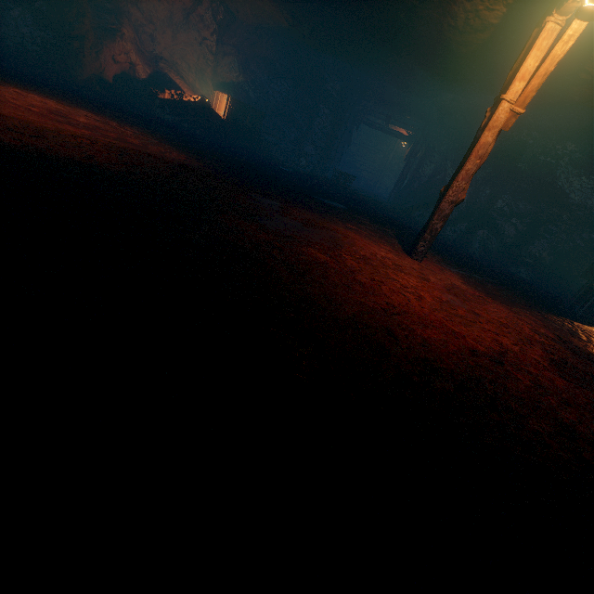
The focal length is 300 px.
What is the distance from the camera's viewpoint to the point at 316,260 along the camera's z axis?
344 cm

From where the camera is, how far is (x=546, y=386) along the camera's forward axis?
2709 mm

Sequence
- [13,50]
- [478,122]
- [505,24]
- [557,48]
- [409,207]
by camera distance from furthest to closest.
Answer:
[409,207], [478,122], [13,50], [505,24], [557,48]

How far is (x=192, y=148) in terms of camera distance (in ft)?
26.3

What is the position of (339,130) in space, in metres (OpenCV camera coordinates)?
(2.34, -9.23, 16.45)

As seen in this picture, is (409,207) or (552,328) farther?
(409,207)

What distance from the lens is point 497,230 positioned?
38.7 feet

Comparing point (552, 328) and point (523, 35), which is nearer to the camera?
point (552, 328)

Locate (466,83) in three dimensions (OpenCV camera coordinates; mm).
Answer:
(5333, -6707, 9352)

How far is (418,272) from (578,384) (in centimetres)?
245

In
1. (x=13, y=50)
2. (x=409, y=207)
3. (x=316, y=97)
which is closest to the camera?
(x=13, y=50)

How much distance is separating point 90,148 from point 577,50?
30.8ft

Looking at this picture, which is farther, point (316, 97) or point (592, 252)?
point (316, 97)

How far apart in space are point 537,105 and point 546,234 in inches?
177

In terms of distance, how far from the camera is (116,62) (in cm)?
1159

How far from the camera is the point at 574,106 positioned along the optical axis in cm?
830

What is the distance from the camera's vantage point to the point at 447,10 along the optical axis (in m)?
6.70

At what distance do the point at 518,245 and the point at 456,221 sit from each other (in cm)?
249

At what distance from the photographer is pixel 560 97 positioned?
773 centimetres

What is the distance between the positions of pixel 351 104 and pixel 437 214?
13458mm

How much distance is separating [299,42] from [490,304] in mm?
14962

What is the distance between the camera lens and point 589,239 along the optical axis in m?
10.9

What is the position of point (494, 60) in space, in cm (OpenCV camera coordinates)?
(498, -596, 749)
